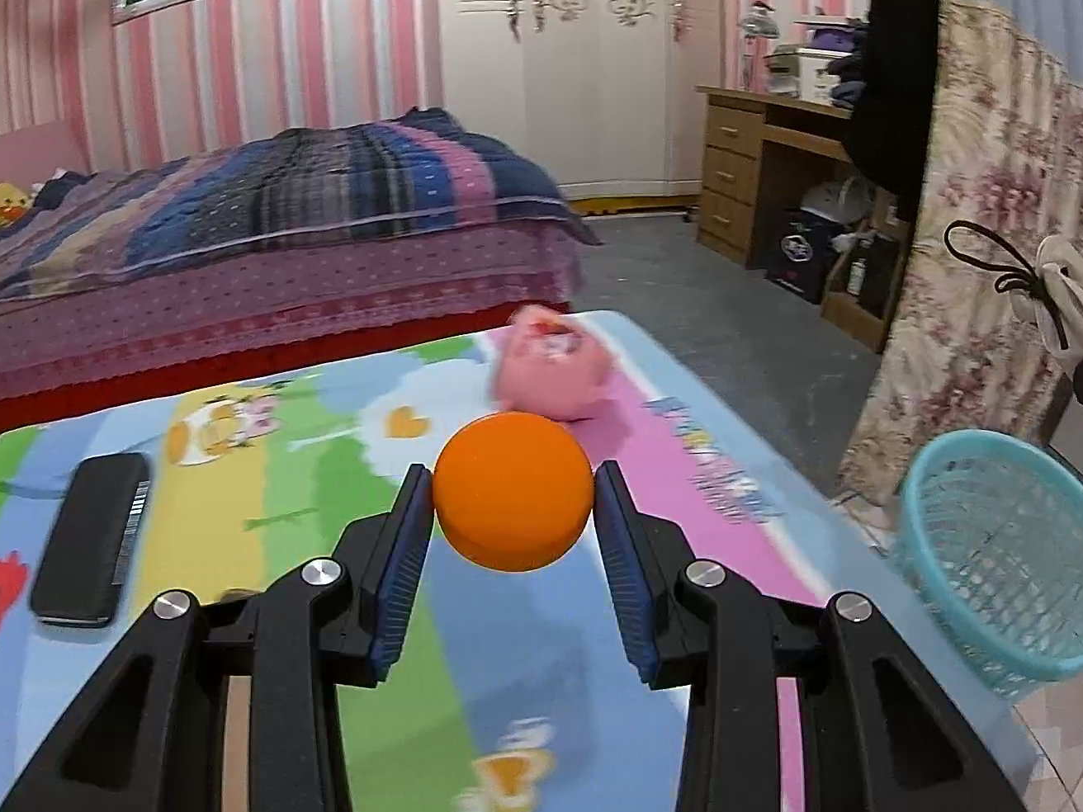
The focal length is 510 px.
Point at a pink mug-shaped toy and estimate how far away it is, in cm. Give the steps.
Location: (554, 369)
Edge pixels: (502, 352), (605, 383)
Apparent span = sqrt((605 - 502)^2 + (383 - 352)^2) = 108 px
Actual span ≈ 7.6 cm
Distance = focal length * actual span / apparent span = 510 * 7.6 / 108 = 35.9 cm
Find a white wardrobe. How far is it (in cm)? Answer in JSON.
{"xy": [577, 63], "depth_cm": 220.9}
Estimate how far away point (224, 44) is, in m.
2.125
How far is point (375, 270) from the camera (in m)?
1.034
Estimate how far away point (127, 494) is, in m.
0.281
